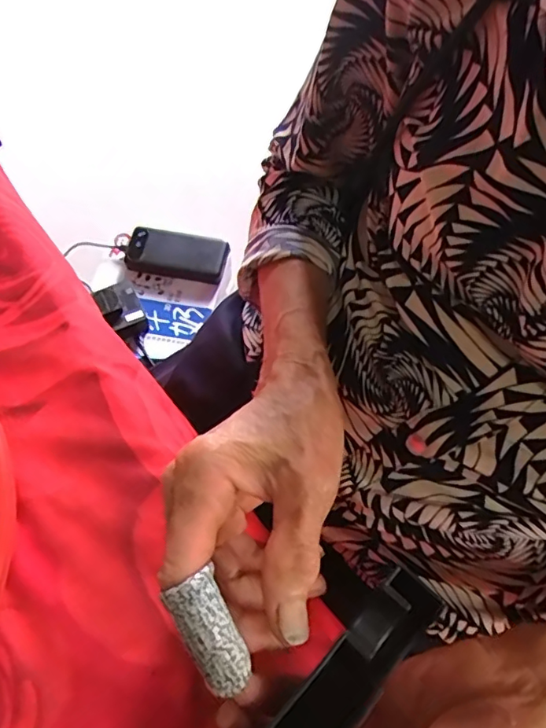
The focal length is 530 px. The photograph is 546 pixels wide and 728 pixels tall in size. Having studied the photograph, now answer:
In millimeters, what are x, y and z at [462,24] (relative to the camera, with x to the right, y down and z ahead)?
(78, -140, 218)

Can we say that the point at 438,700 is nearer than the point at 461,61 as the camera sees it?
Yes

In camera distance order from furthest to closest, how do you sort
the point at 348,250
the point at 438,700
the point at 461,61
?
1. the point at 348,250
2. the point at 461,61
3. the point at 438,700

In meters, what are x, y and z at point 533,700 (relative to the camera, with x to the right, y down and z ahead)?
(0.097, 0.125, 0.197)

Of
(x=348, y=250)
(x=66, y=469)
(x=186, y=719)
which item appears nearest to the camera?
(x=186, y=719)

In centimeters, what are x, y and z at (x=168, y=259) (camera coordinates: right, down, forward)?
(-16.5, -16.5, 83.6)

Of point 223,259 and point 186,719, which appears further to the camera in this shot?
point 223,259

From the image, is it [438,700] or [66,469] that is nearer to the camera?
[438,700]

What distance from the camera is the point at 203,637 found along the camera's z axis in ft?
0.630

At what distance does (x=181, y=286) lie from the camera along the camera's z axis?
2.787 ft

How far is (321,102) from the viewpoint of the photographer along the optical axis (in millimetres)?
316

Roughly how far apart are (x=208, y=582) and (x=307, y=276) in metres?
0.190

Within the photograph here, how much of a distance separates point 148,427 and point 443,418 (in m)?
0.174

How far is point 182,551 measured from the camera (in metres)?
0.197

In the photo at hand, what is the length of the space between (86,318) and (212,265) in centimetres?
49.6

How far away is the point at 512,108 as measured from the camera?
0.683ft

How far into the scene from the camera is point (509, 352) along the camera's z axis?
0.262 metres

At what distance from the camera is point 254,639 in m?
0.215

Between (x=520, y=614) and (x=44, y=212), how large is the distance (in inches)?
26.87

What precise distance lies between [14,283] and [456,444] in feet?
0.983

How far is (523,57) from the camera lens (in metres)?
0.198

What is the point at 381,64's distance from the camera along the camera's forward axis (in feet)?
0.942
